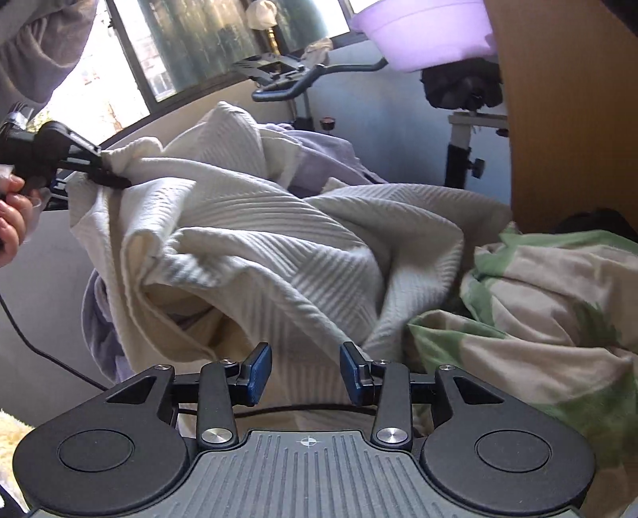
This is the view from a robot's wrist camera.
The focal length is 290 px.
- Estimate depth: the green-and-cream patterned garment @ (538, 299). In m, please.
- about 0.159 meters
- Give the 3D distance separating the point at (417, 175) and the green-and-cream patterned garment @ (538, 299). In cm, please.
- about 118.8 centimeters
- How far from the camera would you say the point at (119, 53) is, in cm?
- about 88.8 centimeters
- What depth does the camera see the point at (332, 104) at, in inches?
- about 50.2 inches
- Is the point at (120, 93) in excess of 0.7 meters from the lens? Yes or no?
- yes
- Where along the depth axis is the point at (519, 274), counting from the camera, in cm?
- about 18.3 centimeters
